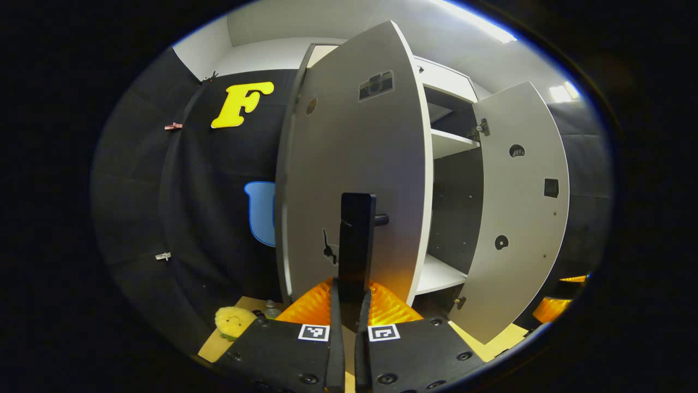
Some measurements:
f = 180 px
distance between the black door handle @ column 355, row 239 and the surface at column 294, row 316: 0.07 metres.
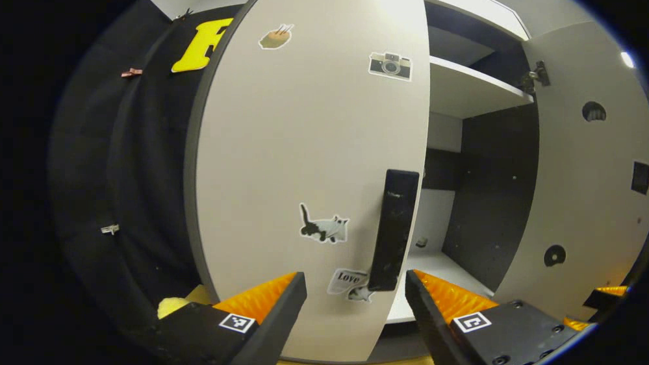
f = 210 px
distance between the black vertical handle @ column 395, row 229 and the surface at column 466, row 103: 0.38 metres.
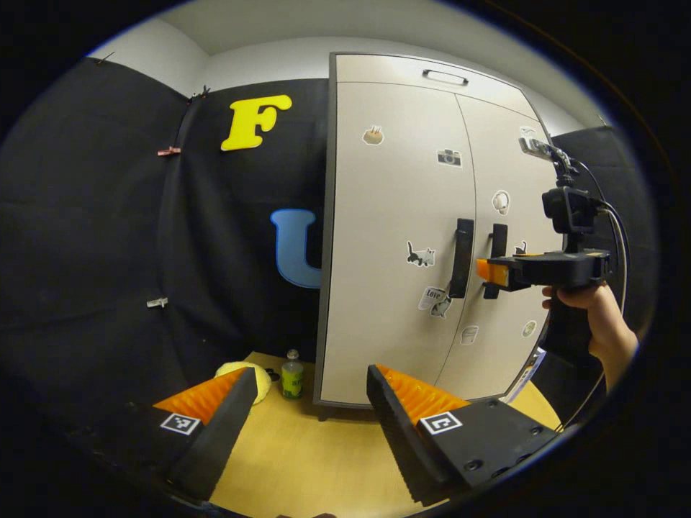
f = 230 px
distance between the small green bottle @ column 293, row 375 and the surface at column 260, row 388: 0.12 metres.
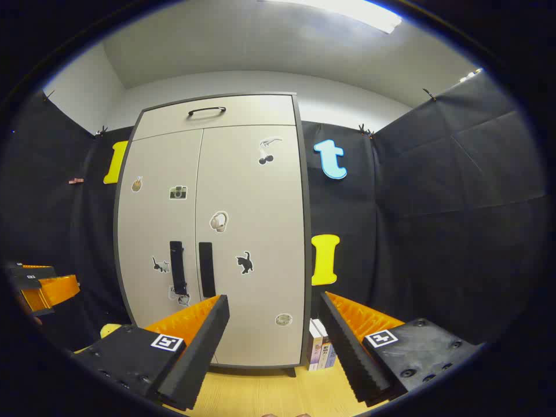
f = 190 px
distance between the black handle @ column 207, row 110 and the tall beige shoe cabinet @ column 246, row 231: 0.44 metres.
